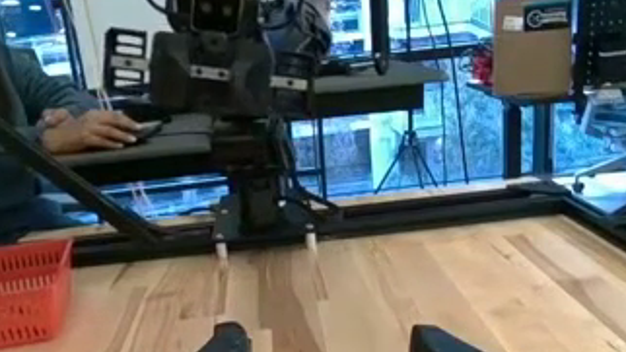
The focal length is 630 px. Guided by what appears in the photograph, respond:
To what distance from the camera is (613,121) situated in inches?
138.31

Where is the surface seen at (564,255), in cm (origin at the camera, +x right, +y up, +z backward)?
(25.8, -8.3, -65.4)

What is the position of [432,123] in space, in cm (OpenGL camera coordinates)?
(64.8, 27.8, -352.9)

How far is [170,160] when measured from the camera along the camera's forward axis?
3.796 feet

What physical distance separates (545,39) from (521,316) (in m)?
2.01

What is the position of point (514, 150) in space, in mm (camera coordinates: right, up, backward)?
(863, 103, -2786)

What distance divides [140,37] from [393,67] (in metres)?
0.78

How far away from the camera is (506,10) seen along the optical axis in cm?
236.9

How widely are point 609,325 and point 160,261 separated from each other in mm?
482

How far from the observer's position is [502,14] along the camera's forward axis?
2.37 m

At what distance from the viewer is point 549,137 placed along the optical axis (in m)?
3.69

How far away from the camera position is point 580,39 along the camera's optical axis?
7.394 ft

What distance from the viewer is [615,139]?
3.64 meters

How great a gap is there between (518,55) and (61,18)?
95.61 inches

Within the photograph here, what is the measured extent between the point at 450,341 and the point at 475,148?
139.77 inches

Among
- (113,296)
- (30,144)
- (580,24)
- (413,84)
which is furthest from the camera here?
(580,24)

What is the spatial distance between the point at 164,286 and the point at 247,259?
0.11 m

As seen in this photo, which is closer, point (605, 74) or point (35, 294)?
point (35, 294)

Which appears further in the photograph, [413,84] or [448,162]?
[448,162]

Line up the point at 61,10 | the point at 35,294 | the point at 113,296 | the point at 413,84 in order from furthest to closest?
the point at 61,10 > the point at 413,84 > the point at 113,296 > the point at 35,294

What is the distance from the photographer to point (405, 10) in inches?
144.18

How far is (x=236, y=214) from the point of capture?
79.0cm
